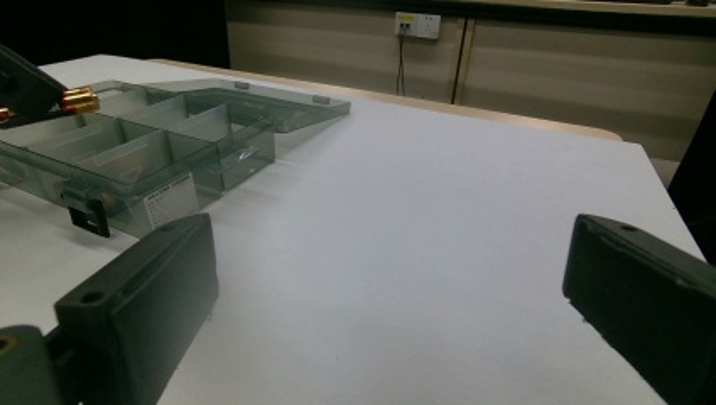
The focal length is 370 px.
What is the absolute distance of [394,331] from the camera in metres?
0.17

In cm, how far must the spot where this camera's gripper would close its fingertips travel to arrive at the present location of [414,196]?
15.9

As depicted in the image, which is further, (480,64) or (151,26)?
(480,64)

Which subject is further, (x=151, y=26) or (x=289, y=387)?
(x=151, y=26)

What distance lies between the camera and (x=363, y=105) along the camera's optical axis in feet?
1.43

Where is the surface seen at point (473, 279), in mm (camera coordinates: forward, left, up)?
(197, -63, -42)

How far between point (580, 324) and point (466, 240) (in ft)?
0.24

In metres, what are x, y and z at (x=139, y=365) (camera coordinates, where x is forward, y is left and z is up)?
(0.060, 0.036, -0.027)

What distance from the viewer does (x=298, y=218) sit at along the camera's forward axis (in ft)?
0.79

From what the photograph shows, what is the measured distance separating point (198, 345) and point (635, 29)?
5.255ft

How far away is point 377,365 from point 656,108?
163.4 cm

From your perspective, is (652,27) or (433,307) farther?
(652,27)

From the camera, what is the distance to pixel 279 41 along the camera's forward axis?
5.387 feet

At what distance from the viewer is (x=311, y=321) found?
0.563ft

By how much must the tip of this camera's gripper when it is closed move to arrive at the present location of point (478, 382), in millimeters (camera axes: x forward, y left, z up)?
(36, -40, -67)

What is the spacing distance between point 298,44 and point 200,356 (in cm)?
166.8

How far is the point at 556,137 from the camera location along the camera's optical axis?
14.49 inches

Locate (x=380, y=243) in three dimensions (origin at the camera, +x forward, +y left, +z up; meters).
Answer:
(0.221, -0.014, -0.025)

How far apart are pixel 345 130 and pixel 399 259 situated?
19.3 cm

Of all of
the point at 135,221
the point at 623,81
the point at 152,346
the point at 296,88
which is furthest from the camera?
the point at 623,81

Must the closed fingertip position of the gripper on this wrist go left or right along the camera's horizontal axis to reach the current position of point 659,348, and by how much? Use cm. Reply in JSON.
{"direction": "right", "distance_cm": 4.6}

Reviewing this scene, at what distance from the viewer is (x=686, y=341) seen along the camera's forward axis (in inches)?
2.43

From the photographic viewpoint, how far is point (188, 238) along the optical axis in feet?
0.25

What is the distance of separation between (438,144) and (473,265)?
166 millimetres

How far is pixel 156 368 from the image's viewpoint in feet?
0.21

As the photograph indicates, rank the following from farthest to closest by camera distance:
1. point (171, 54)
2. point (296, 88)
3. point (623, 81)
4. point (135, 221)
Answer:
1. point (623, 81)
2. point (171, 54)
3. point (296, 88)
4. point (135, 221)

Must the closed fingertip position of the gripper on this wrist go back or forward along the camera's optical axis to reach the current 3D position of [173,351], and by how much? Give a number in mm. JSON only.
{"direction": "back", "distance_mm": 43}
